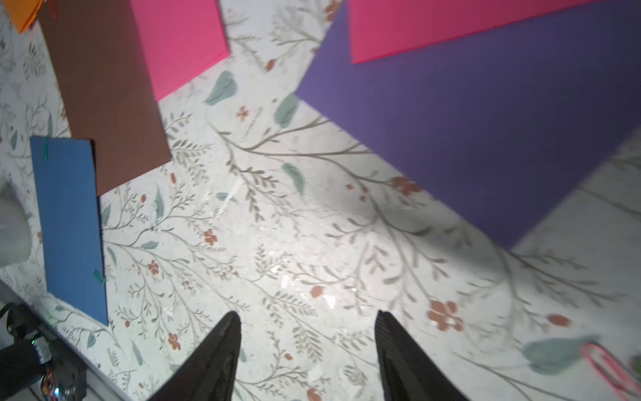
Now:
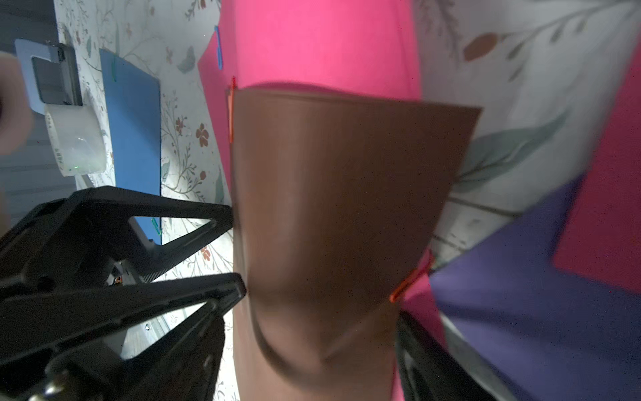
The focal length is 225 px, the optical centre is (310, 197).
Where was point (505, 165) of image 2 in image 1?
[293, 106]
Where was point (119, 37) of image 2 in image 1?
[52, 122]
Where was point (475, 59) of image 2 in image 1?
[269, 69]
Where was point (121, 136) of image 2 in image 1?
[54, 206]
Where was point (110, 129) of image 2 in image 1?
[38, 207]
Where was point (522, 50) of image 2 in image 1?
[281, 61]
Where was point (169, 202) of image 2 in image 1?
moved
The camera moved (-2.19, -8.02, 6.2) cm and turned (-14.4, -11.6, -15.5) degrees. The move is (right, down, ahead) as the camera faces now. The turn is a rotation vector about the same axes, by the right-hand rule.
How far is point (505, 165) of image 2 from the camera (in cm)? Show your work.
Same point in image 1: (293, 106)
Lens distortion: small, but non-square pixels can throw off triangulation
Estimated depth ~ 6.8 cm
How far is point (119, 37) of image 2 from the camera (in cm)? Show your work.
Same point in image 1: (52, 122)
Lens distortion: small, but non-square pixels can throw off triangulation
Estimated depth ~ 22.8 cm
